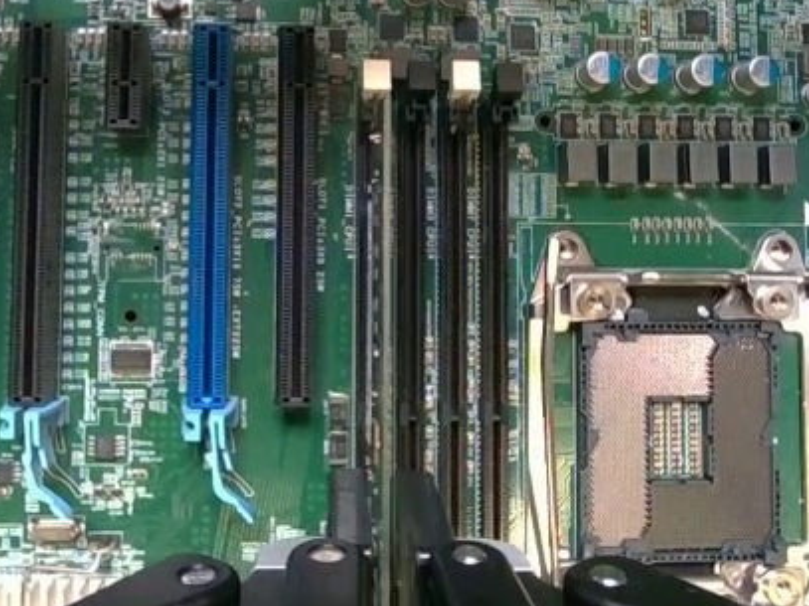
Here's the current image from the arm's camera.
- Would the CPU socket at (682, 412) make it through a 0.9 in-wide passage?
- no
